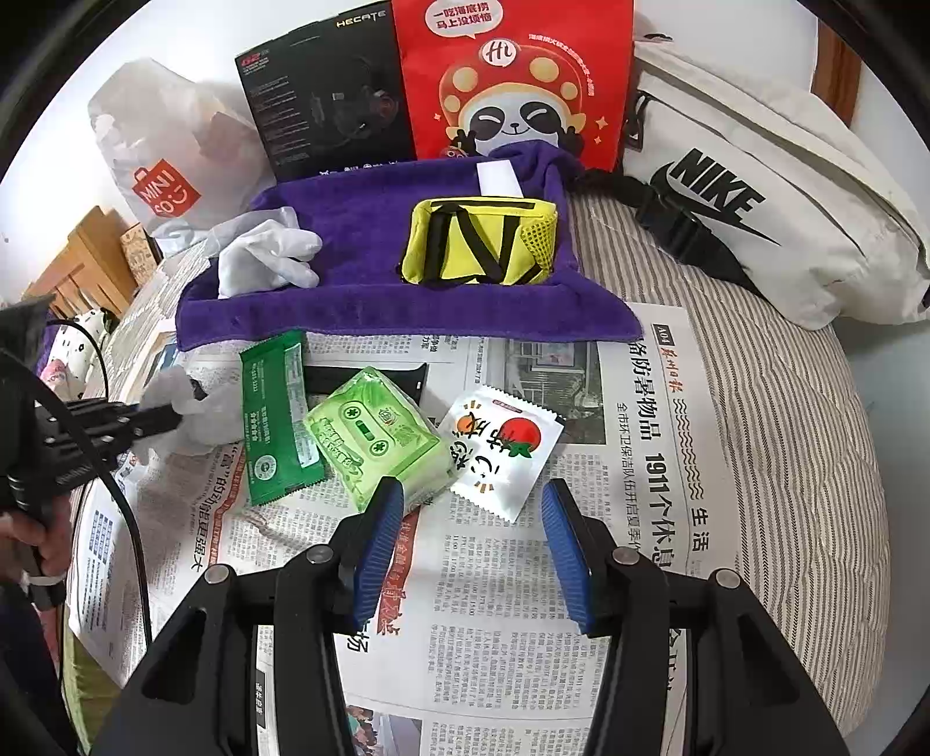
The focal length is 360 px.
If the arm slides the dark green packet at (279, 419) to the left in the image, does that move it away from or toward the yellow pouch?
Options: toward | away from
away from

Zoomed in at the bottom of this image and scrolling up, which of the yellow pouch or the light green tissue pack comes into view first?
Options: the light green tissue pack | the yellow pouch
the light green tissue pack

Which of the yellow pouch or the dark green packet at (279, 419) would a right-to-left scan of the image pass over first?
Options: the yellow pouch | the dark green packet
the yellow pouch

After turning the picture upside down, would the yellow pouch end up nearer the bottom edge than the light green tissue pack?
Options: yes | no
yes

